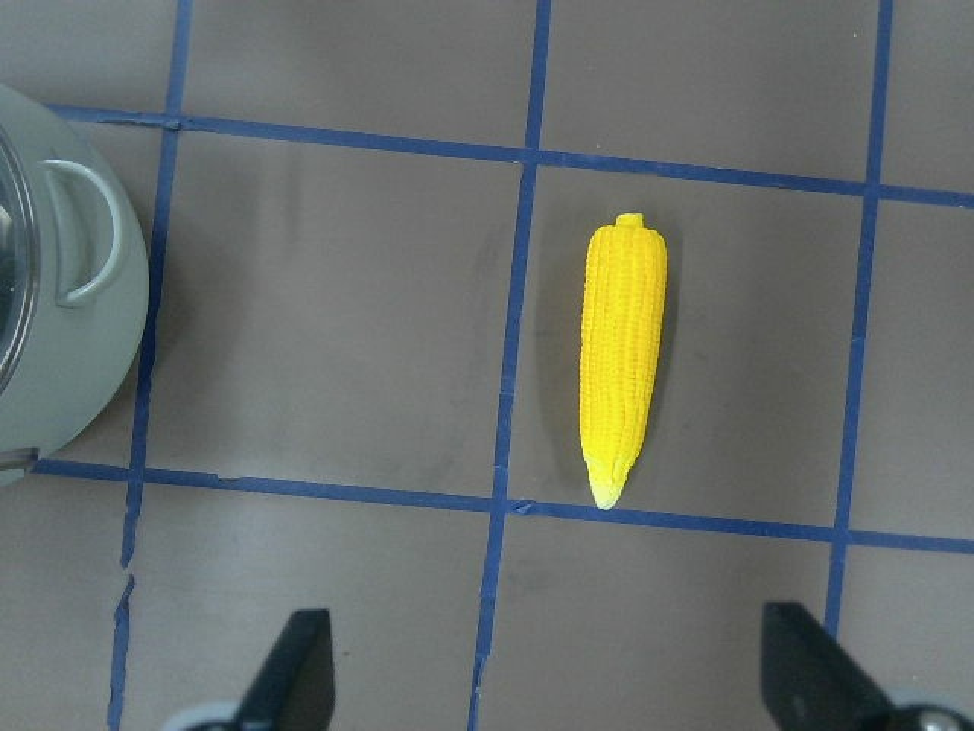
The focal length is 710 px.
More than 10 cm wide: is that true of the corn?
No.
closer one? the corn / the lid
Answer in a sentence.
I'd say the lid.
Along its longest axis, how long is the corn? Tell me briefly.
Around 19.0 cm long.
From the corn seen at (627, 252), how far is the lid seen at (19, 236)? Tell me briefly.
About 33.0 cm.
